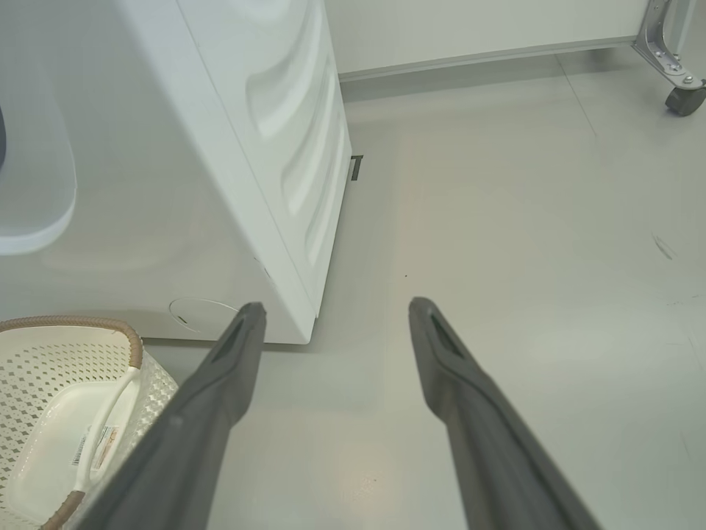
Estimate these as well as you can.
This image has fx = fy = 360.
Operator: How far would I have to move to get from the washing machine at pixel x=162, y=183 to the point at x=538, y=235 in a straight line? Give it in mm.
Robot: about 508 mm
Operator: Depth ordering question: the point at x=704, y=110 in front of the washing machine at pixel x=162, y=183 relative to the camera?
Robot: no
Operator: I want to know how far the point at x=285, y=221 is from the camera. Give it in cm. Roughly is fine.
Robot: about 38 cm
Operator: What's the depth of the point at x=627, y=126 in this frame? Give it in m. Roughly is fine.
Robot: about 0.68 m
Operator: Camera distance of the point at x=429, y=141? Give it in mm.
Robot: about 750 mm
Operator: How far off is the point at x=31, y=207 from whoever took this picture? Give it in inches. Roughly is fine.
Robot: about 13 in
